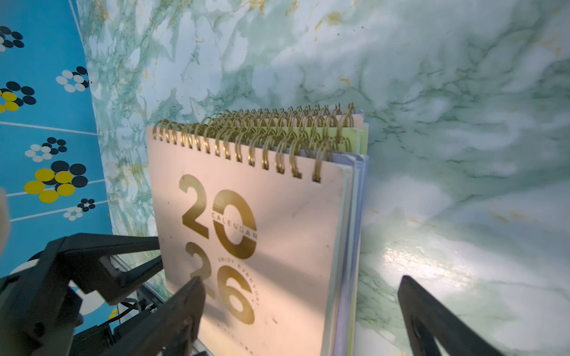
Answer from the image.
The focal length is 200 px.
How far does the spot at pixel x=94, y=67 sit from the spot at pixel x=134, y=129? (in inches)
Approx. 8.4 in.
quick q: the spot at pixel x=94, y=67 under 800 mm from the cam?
Yes.
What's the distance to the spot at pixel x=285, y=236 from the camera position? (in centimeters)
Approx. 9.3 cm.
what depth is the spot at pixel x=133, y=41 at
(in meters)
Approx. 0.315 m.
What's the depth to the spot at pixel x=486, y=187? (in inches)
Approx. 4.3 in.
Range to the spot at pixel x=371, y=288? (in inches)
Approx. 6.0 in.
